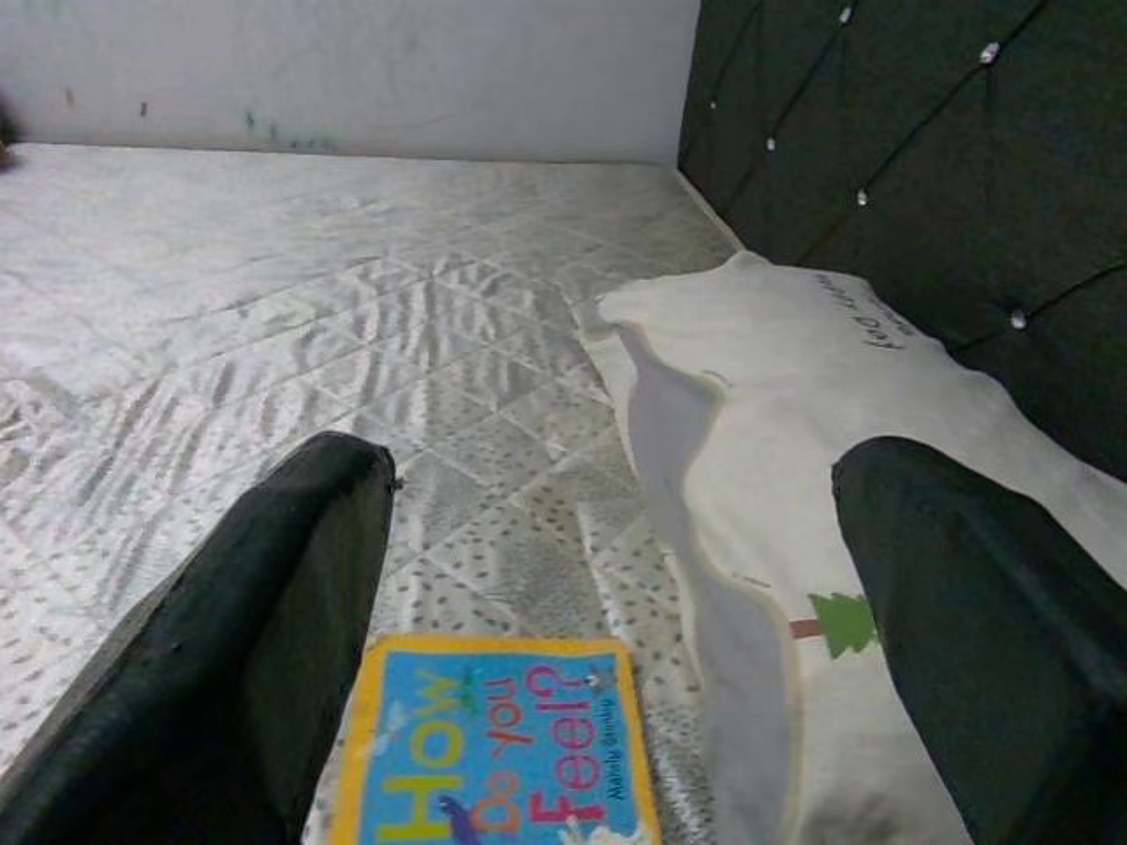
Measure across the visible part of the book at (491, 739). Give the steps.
Real size: about 18.9 cm
Edge pixels: (347, 739), (641, 739)
Size in the image = 641 - 347 = 294 px
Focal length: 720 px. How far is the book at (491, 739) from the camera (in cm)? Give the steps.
Depth = focal length * real size / size in the image = 720 * 18.9 / 294 = 46.3 cm
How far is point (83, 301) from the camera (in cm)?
88.8
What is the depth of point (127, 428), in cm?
69.4
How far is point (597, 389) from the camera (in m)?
0.812
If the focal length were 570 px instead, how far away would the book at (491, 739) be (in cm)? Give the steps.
Depth = focal length * real size / size in the image = 570 * 18.9 / 294 = 36.6 cm
